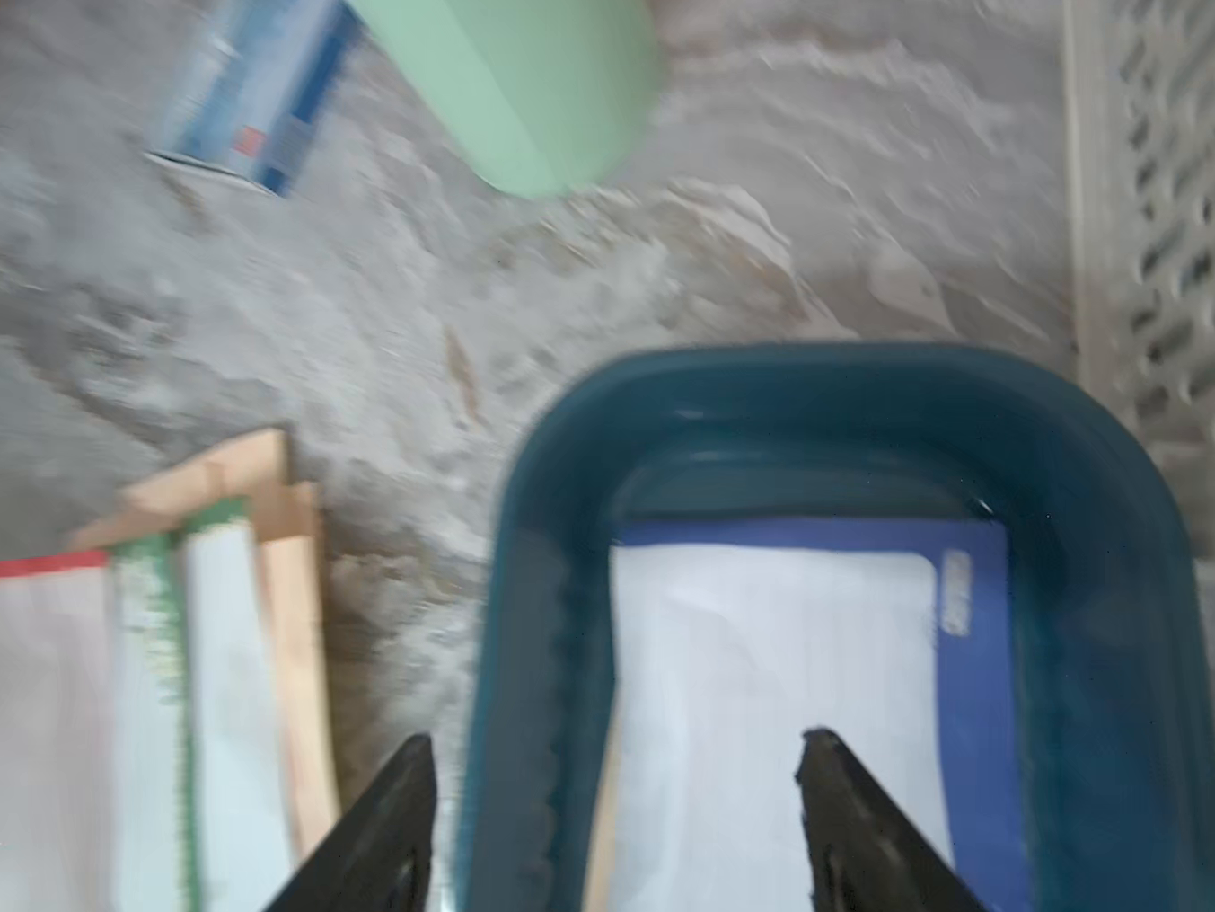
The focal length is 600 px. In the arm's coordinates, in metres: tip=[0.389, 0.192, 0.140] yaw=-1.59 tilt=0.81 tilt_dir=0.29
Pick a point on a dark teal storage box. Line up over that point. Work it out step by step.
Dark teal storage box: at (836, 427)
Where the gripper would land: (736, 692)
Gap right in the image ≈ 0.039 m
Gap up in the image ≈ 0.080 m
Image right, in the arm's axes = (cos(yaw), sin(yaw)) = (cos(-1.59), sin(-1.59)) = (-0.019, -1.000)
Image up, in the arm's axes = (-sin(yaw), cos(yaw)) = (1.000, -0.019)
Move = gap right · image right + gap up · image up = 0.039 · (-0.019, -1.000) + 0.080 · (1.000, -0.019) = (0.079, -0.041) m
Goal = tip + move = (0.389, 0.192) + (0.079, -0.041) = (0.468, 0.151) m
Distance to move = √(0.079² + (-0.041)²) = 0.089 m
Lined up to begin with (within 0.02 m)? 0.089 ≥ 0.02, so no
